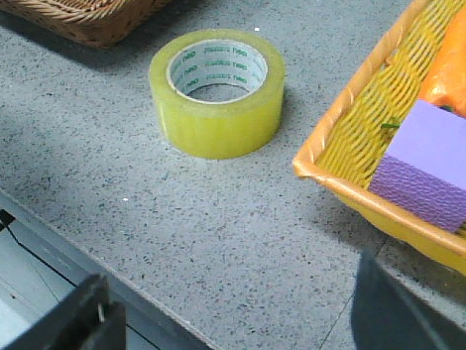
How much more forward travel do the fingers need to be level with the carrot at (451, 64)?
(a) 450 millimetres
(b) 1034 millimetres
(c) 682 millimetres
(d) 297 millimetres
(d)
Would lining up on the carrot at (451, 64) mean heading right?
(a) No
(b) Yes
(b)
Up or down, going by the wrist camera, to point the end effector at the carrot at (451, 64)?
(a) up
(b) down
(a)
